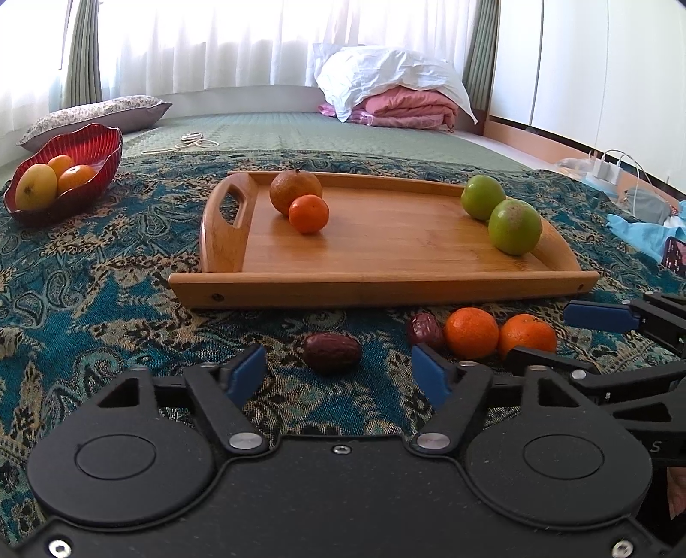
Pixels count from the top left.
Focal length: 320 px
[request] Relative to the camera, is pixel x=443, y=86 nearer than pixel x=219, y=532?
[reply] no
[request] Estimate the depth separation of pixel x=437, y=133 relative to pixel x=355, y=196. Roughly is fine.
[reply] 0.95 metres
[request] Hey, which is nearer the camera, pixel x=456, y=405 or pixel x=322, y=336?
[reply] pixel x=456, y=405
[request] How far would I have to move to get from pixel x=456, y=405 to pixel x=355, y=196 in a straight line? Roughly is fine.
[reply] 0.34 metres
